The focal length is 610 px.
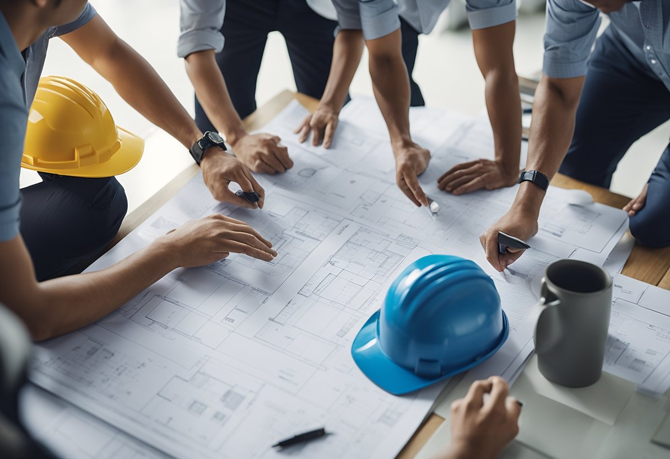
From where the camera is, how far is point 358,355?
1.02m

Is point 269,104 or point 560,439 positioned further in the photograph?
point 269,104

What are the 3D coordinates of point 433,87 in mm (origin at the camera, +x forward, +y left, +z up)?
(3357, -547, 782)

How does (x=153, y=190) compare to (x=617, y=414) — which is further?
(x=153, y=190)

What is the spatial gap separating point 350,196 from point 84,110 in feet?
1.97

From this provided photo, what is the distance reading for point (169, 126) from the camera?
1538 millimetres

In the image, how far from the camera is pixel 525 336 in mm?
1049

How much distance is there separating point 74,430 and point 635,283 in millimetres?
1013

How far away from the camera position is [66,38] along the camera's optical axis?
1438 millimetres

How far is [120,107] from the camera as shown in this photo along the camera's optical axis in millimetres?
3115

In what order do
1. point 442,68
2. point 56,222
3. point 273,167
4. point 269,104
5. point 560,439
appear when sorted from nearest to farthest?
point 560,439 < point 56,222 < point 273,167 < point 269,104 < point 442,68

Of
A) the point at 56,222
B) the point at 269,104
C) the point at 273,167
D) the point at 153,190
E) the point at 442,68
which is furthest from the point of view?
the point at 442,68

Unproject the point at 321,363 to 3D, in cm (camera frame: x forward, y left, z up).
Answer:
(101, 2, -22)

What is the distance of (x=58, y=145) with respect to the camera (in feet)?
3.98

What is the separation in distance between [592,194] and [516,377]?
612mm

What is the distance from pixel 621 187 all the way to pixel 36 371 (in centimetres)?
244

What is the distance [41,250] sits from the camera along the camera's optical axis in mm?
1209

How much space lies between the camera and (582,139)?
5.95 ft

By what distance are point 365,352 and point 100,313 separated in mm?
477

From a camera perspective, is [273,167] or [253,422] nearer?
[253,422]

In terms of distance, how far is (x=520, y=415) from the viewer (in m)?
0.91

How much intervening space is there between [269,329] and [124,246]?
0.41 m

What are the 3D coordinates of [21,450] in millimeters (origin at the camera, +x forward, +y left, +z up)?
(461, 238, -168)
